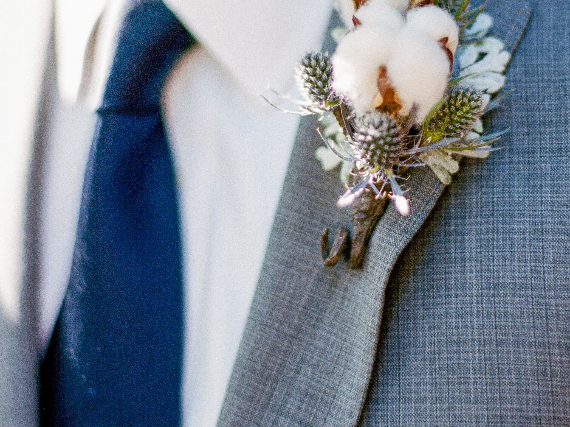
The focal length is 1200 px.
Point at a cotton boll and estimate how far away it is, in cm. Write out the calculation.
Pixel: (418, 71)
Edges: (411, 26), (424, 118)
Size in pixels = sqrt((424 - 411)^2 + (118 - 26)^2) = 93 px
True size ≈ 2.8 cm
Depth = focal length * true size / size in pixels = 1200 * 2.8 / 93 = 36.1 cm
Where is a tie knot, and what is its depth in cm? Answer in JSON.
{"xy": [143, 53], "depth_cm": 43.5}
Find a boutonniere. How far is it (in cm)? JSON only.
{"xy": [398, 77], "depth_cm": 35.8}
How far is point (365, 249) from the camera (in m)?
0.40
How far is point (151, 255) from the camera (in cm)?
42.4
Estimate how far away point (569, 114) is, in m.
0.40
